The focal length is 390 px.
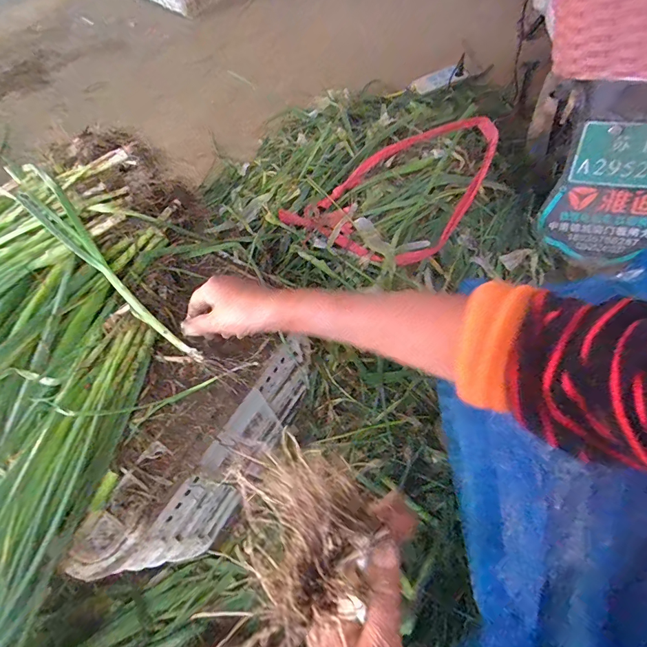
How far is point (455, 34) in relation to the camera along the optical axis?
118.6 centimetres

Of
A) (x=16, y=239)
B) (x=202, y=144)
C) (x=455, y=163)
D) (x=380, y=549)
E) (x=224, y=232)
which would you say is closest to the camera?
(x=380, y=549)

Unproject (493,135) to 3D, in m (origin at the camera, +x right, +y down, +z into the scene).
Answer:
(0.281, -0.309, 0.635)

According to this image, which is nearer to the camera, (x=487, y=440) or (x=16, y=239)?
(x=487, y=440)

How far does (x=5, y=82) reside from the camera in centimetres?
112.5

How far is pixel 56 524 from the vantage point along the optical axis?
416mm

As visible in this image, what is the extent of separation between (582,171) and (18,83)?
4.850 feet

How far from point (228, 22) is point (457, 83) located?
2.394 ft

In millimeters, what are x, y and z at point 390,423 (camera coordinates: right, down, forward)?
(127, 189, 727)

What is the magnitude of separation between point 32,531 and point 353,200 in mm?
641

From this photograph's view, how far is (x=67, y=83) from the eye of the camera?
3.735 ft

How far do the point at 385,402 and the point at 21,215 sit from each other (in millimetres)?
632

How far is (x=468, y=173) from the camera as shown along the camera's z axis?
2.203ft

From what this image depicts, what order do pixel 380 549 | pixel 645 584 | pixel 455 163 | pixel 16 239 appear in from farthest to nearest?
pixel 455 163 > pixel 16 239 > pixel 645 584 > pixel 380 549

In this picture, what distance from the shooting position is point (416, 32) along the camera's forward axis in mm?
1292

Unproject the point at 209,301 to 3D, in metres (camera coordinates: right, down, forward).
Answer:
(-0.118, -0.023, 0.399)

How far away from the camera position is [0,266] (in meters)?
0.473

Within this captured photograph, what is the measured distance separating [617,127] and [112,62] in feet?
4.368

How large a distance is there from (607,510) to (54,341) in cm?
56.0

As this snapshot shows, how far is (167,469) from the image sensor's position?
45.2 centimetres

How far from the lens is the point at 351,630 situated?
0.214 metres

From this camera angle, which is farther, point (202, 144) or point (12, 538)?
point (202, 144)

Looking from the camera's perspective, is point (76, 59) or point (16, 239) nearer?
point (16, 239)
